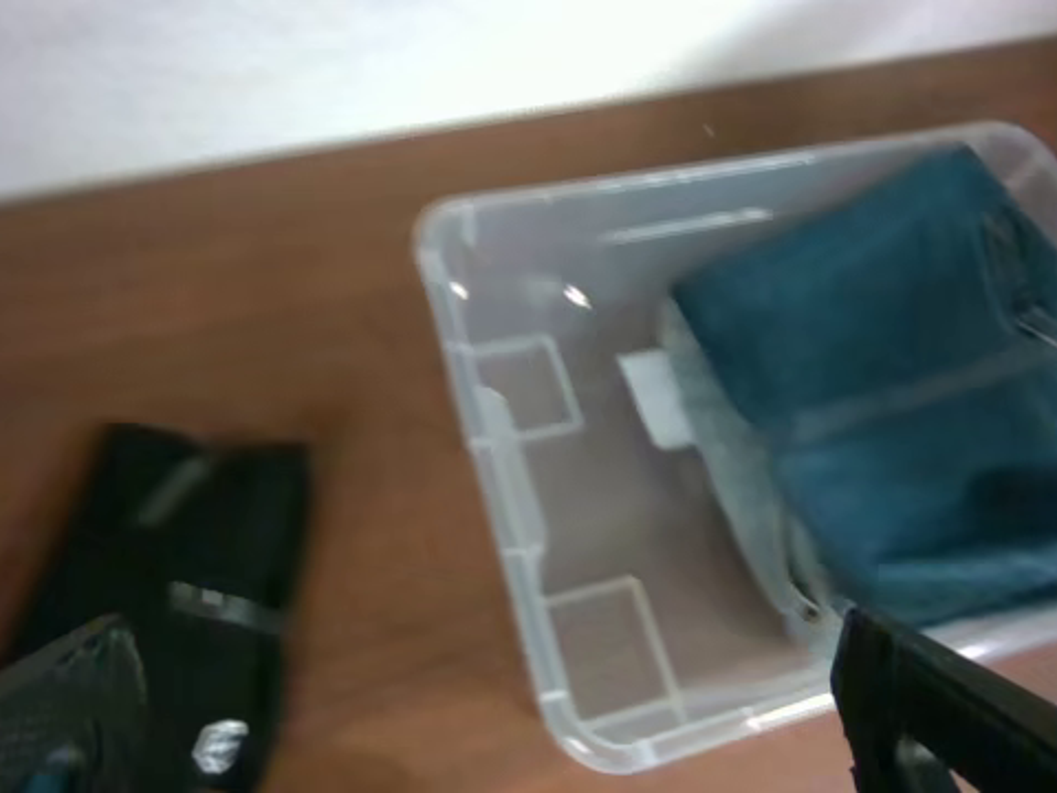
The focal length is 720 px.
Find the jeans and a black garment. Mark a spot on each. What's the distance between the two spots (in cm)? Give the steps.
Jeans: pixel (967, 410), depth ≈ 37.1 cm
Black garment: pixel (186, 531), depth ≈ 36.7 cm
Offset in the image plane ≈ 41.1 cm
Depth offset = 37.1 - 36.7 = 0.4 cm
Straight-line distance = √(offset in the image plane² + depth offset²) = √(41.1² + 0.4²) = 41.1 cm
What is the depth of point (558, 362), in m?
0.49
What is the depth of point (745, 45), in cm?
61.7
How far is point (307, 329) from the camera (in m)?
0.49
